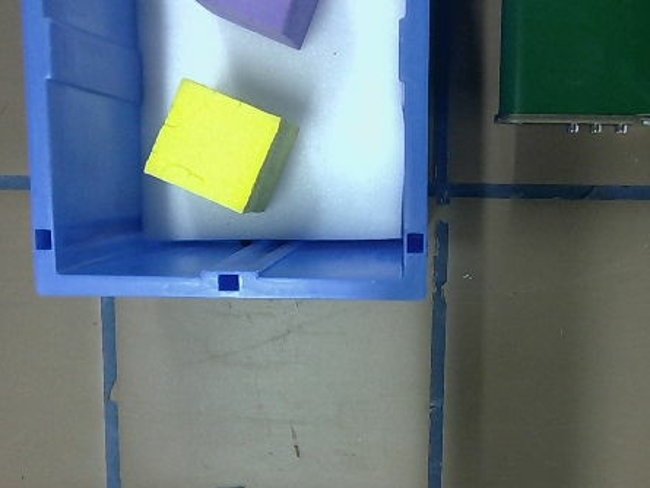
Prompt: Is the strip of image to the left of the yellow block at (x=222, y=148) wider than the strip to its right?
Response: no

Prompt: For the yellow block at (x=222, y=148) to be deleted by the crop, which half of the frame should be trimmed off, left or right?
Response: left

